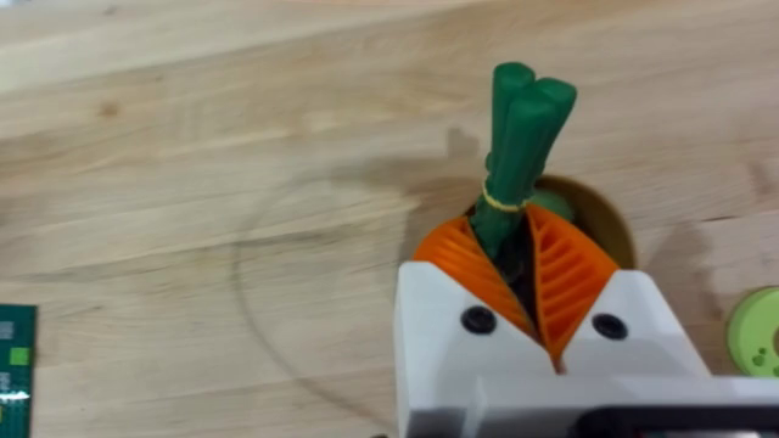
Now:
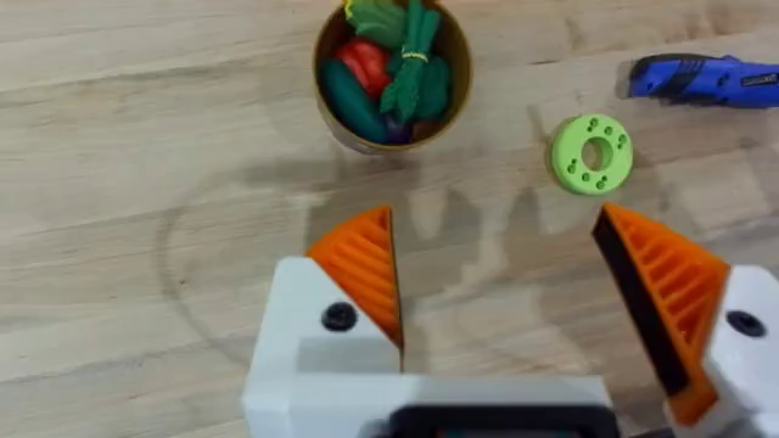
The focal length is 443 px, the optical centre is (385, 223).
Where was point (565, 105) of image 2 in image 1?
[748, 271]
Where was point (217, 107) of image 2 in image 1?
[328, 275]
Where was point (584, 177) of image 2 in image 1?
[776, 371]
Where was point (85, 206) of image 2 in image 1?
[194, 377]
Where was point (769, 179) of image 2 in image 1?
out of view
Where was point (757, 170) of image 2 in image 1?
out of view
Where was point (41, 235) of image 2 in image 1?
[153, 405]
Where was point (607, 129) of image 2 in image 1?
out of view
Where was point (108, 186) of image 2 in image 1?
[217, 357]
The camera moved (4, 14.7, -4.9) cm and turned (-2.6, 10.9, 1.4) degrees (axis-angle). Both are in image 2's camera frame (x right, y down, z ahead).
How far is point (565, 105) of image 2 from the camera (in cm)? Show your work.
Match in image 1: (748, 271)
Lens distortion: small
Corrected for the turn = (748, 271) rotated by (2.6, -10.9, -1.4) degrees = (625, 239)
Shift in y = 239 − 105 = 134 px
Pixels from centre = 239 − 223 = 16 px
Depth = (focal length × move down − pixels from centre × move ahead) / shift = (443 × 14.7 − 16 × (-4.9)) / 134 = (6512.1 − (-78.4)) / 134 = 6590.5 / 134 = 49.2 cm
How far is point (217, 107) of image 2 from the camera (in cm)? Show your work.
Match in image 1: (328, 275)
Lens distortion: small
Corrected for the turn = (328, 275) rotated by (2.6, -10.9, -1.4) degrees = (241, 259)
Shift in y = 259 − 107 = 152 px
Pixels from centre = 259 − 223 = 36 px
Depth = (focal length × move down − pixels from centre × move ahead) / shift = (443 × 14.7 − 36 × (-4.9)) / 152 = (6512.1 − (-176.4)) / 152 = 6688.5 / 152 = 44.0 cm
